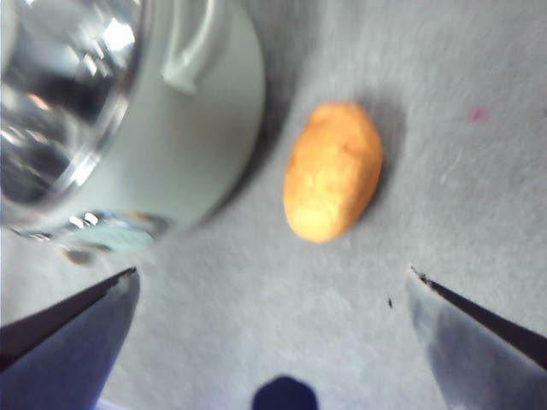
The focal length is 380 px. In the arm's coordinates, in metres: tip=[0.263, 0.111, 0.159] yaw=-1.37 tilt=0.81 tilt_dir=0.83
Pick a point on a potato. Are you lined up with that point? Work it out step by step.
Potato: at (332, 170)
Going straight down, the gripper lands at: (396, 292)
Error right in the image ≈ -0.017 m
Error up in the image ≈ 0.071 m
Image right, in the arm's axes = (cos(yaw), sin(yaw)) = (cos(-1.37), sin(-1.37)) = (0.199, -0.980)
Image up, in the arm's axes = (-sin(yaw), cos(yaw)) = (0.980, 0.199)
Move = error right * image right + error up * image up = -0.017 * (0.199, -0.980) + 0.071 * (0.980, 0.199) = (0.066, 0.031) m
New position = tip + move = (0.263, 0.111) + (0.066, 0.031) = (0.329, 0.142) m
Distance to move = sqrt(0.066^2 + 0.031^2) = 0.073 m
Lined up (within 0.02 m)? 0.073 >= 0.02, so no
